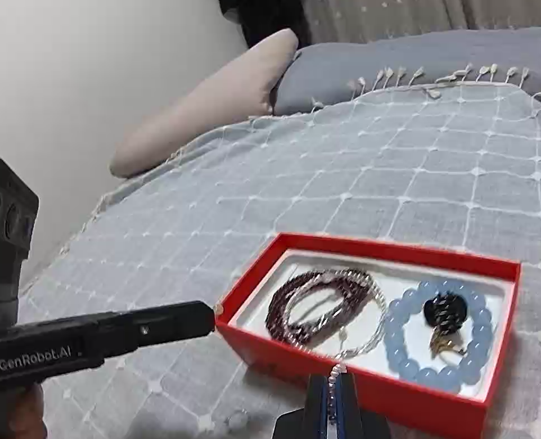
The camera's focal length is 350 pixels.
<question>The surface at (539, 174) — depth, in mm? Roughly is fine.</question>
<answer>roughly 293 millimetres</answer>
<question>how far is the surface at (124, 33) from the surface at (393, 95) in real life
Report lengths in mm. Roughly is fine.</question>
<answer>roughly 1583 millimetres</answer>
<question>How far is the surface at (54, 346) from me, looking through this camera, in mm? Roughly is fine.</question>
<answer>roughly 102 millimetres</answer>
